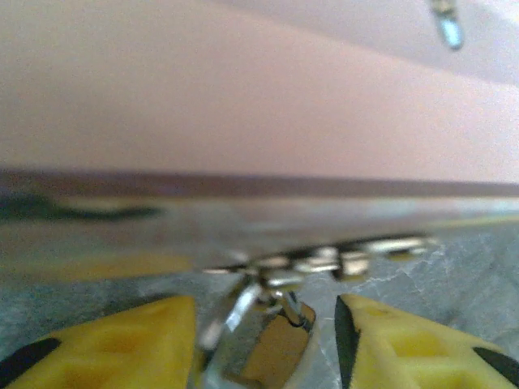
(1) how far should the hand go to the side and up or down to be in front of the padlock seen at x=280, y=356
Use a full sentence.
Solution: Centering the claw on the padlock seen at x=280, y=356 means moving it 0.7 cm to the right and 2.3 cm down.
(2) distance camera the padlock seen at x=280, y=356
Use a full sentence.
Solution: The distance between the lens and the padlock seen at x=280, y=356 is 10.7 cm.
